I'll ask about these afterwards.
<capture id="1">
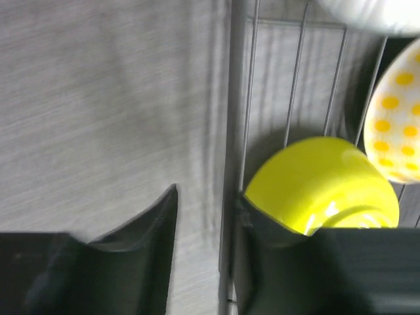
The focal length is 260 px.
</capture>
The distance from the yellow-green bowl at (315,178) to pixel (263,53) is 9 centimeters.
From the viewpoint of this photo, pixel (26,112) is 16 centimeters away.
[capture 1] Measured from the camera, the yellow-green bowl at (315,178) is 16 centimeters away.
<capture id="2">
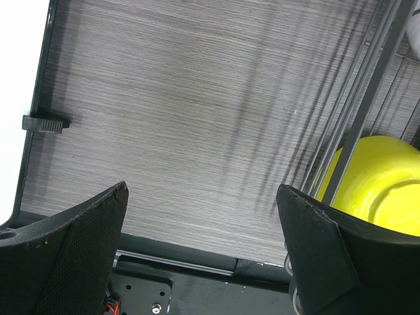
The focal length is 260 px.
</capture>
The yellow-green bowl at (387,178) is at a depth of 20 centimeters.
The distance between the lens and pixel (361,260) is 7 centimeters.
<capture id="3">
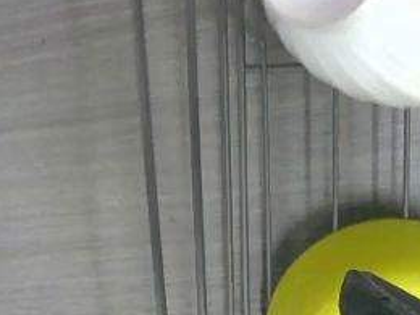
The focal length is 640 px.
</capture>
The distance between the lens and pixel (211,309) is 32 centimeters.
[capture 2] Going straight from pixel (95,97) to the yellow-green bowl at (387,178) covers 27 centimeters.
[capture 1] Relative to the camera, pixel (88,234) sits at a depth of 21 centimeters.
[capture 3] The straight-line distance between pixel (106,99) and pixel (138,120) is 2 centimeters.
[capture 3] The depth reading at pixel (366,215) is 31 centimeters.
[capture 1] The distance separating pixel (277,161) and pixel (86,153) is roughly 13 centimeters.
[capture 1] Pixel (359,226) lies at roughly 15 centimeters from the camera.
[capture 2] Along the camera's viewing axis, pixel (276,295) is 31 centimeters out.
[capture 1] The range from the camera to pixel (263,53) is 18 centimeters.
